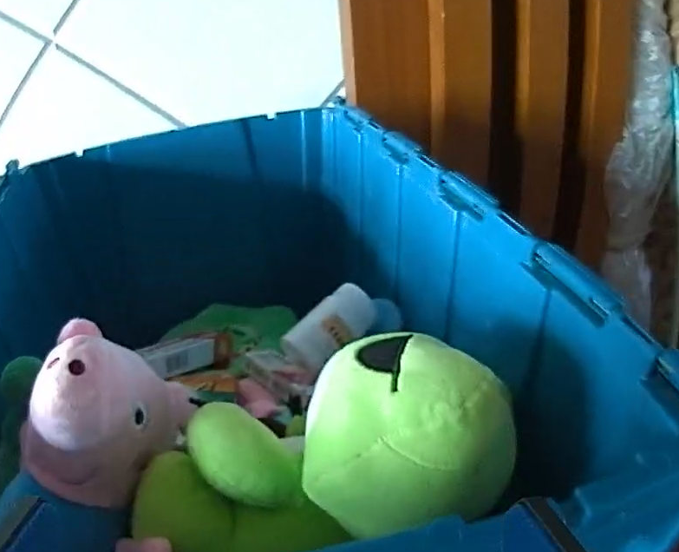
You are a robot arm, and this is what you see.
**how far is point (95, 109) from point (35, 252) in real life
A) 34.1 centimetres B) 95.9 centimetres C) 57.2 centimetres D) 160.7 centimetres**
A

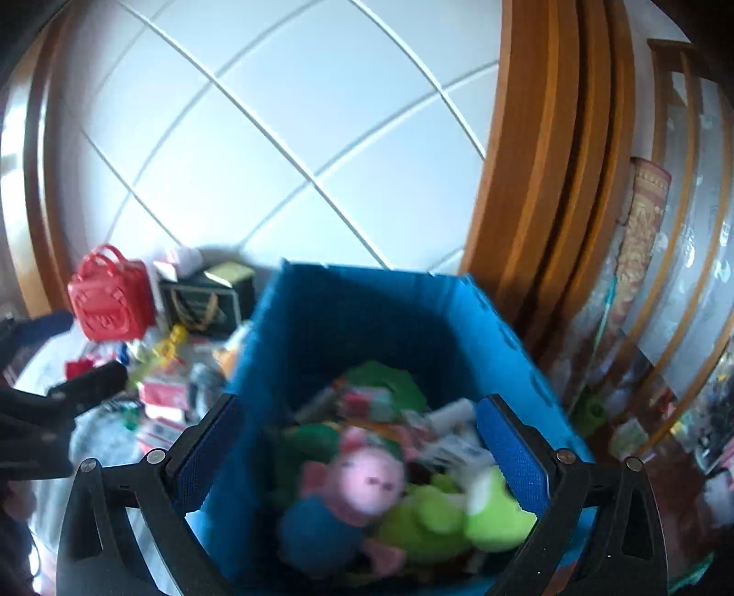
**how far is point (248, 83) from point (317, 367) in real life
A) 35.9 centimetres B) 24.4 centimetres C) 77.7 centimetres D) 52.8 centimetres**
C

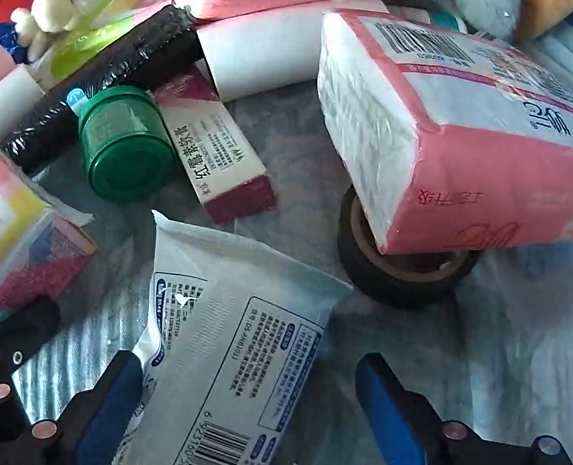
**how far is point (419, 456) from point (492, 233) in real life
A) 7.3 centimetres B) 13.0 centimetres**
A

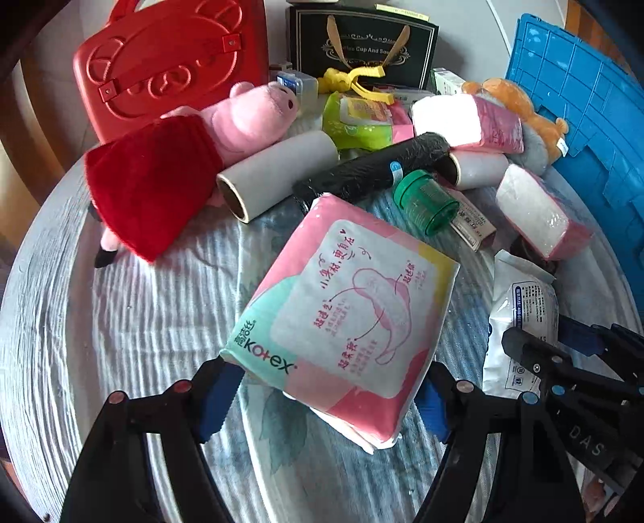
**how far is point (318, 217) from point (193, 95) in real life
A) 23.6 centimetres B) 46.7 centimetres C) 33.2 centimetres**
C

